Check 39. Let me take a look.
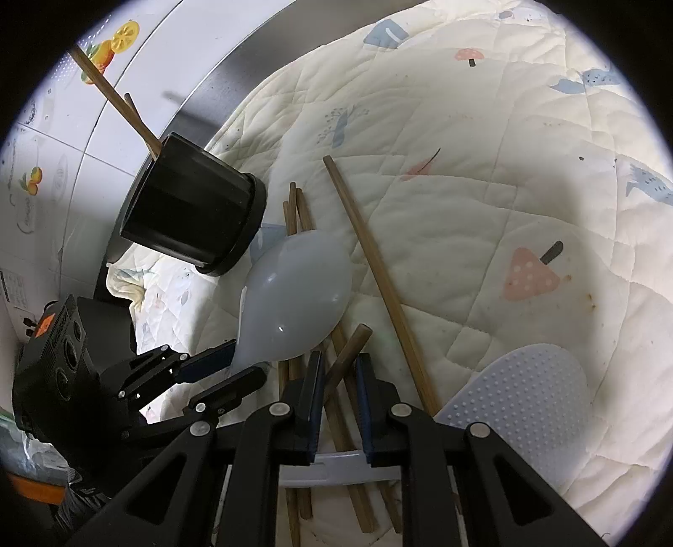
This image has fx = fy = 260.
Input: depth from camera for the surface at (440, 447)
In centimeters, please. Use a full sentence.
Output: From where the picture was taken, the surface at (440, 447) is about 6.0 cm away.
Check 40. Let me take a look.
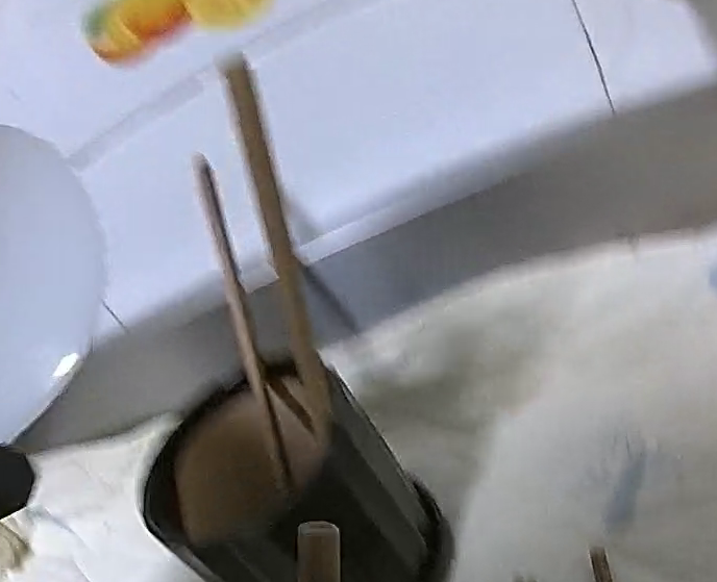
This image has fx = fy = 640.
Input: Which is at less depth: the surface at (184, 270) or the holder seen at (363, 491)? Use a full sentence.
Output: Of the holder seen at (363, 491) and the surface at (184, 270), the one nearer the lens is the holder seen at (363, 491).
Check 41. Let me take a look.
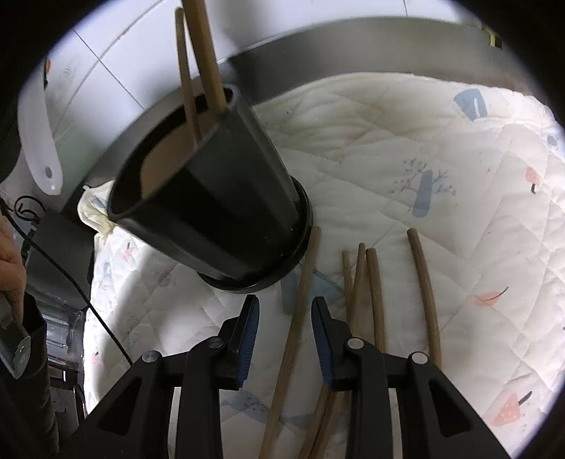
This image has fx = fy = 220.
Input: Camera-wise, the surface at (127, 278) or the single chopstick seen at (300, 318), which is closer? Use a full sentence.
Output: Of the surface at (127, 278) and the single chopstick seen at (300, 318), the shallower in depth is the single chopstick seen at (300, 318).
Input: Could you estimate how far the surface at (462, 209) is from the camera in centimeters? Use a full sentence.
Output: From the lens, the surface at (462, 209) is about 12.2 cm away.
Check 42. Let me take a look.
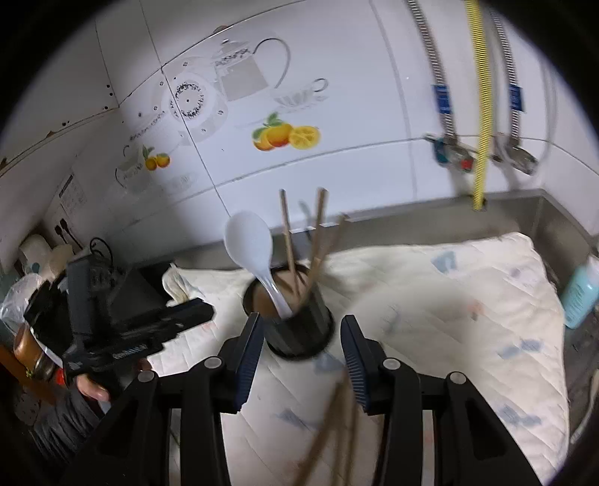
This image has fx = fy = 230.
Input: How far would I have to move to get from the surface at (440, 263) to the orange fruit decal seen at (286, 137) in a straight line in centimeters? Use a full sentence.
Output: The surface at (440, 263) and the orange fruit decal seen at (286, 137) are 32.3 cm apart.
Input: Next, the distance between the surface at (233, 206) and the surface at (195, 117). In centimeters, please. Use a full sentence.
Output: The surface at (233, 206) and the surface at (195, 117) are 17.5 cm apart.
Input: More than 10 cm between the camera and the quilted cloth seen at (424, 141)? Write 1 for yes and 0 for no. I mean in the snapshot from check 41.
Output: 1
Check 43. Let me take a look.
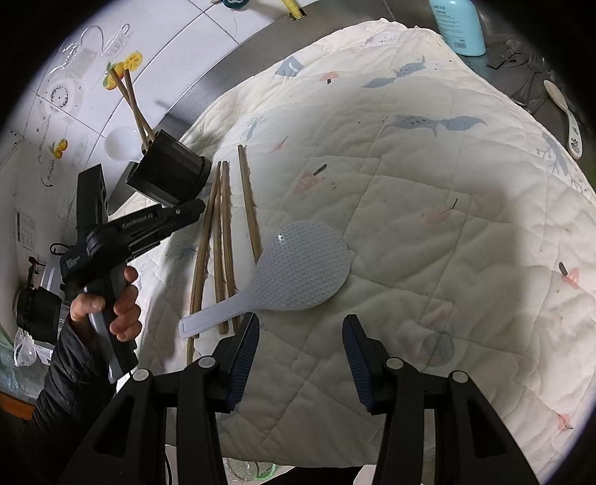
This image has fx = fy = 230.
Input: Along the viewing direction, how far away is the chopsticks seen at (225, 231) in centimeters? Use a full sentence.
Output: Looking through the camera, the chopsticks seen at (225, 231) are about 23.2 cm away.
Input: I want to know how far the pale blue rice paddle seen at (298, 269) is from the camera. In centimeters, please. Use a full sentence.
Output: The estimated depth of the pale blue rice paddle seen at (298, 269) from the camera is 15.4 cm.
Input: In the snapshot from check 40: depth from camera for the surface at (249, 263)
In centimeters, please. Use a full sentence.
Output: The depth of the surface at (249, 263) is 37.9 cm.
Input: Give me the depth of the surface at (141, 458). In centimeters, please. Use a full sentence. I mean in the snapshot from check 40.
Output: The z-distance from the camera to the surface at (141, 458) is 41.9 cm.
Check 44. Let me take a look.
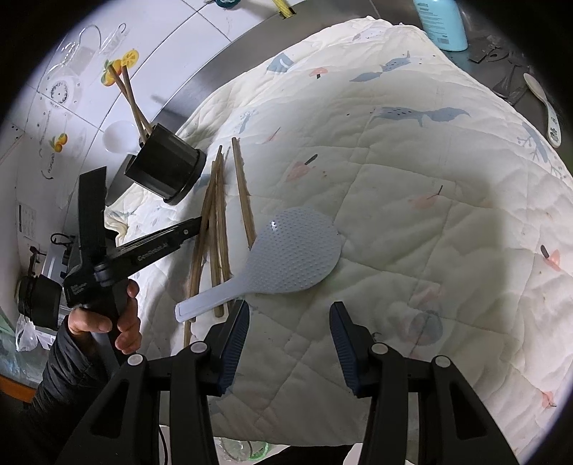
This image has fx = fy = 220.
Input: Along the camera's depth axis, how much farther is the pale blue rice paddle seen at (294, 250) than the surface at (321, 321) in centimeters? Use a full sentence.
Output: Along the optical axis, the pale blue rice paddle seen at (294, 250) is offset behind the surface at (321, 321) by 2.2 cm.
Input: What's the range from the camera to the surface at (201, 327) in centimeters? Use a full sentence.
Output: Looking through the camera, the surface at (201, 327) is about 19.4 cm away.
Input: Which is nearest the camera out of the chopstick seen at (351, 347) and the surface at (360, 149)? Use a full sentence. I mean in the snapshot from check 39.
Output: From the camera's viewpoint, the closer of the chopstick seen at (351, 347) and the surface at (360, 149) is the chopstick seen at (351, 347).
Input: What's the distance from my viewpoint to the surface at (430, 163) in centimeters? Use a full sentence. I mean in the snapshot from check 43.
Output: In camera coordinates, the surface at (430, 163) has a depth of 13.7 cm.
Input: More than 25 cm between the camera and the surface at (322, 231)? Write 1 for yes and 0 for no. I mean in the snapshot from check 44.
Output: 0
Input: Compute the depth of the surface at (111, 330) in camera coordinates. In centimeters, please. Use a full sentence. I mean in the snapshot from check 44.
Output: The image puts the surface at (111, 330) at a depth of 15.1 cm.
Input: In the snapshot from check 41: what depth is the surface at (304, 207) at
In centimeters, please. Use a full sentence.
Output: Looking through the camera, the surface at (304, 207) is about 15.9 cm away.
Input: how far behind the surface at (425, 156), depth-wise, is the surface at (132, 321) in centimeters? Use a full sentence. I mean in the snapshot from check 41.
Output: Depth-wise, the surface at (132, 321) exceeds the surface at (425, 156) by 4.9 cm.
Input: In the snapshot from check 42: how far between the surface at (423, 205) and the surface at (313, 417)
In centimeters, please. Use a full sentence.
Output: The Euclidean distance from the surface at (423, 205) to the surface at (313, 417) measures 36.2 cm.
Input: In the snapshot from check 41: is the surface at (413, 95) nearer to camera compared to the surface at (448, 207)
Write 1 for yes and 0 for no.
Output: 0
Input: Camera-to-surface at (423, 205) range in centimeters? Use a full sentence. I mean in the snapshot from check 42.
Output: Looking through the camera, the surface at (423, 205) is about 33.6 cm away.
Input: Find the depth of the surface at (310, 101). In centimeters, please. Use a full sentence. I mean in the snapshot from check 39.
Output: Looking through the camera, the surface at (310, 101) is about 22.8 cm away.
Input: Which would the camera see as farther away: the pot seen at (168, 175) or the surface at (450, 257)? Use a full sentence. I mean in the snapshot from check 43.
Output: Of the pot seen at (168, 175) and the surface at (450, 257), the one with the larger depth is the pot seen at (168, 175).
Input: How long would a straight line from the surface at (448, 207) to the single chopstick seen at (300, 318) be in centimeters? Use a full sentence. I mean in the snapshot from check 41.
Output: Going straight from the surface at (448, 207) to the single chopstick seen at (300, 318) covers 13.8 cm.
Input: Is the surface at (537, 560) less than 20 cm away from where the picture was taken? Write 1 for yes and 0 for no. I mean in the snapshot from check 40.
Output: 0
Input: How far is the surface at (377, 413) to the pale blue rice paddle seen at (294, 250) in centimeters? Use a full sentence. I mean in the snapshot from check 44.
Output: The direct distance between the surface at (377, 413) and the pale blue rice paddle seen at (294, 250) works out to 12.0 cm.
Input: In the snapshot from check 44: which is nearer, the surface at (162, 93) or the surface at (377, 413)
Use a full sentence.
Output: Of the surface at (377, 413) and the surface at (162, 93), the one nearer the lens is the surface at (377, 413).
